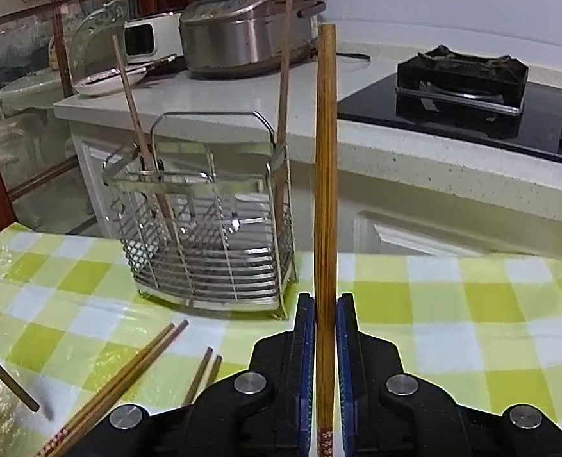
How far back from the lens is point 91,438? 5.9 centimetres.
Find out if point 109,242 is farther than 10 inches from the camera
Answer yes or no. Yes.
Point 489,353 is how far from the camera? 29.4 centimetres.
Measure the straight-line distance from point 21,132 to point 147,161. 90.6 centimetres.
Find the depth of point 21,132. 96.1 centimetres.
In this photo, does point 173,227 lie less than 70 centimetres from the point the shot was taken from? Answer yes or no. Yes.
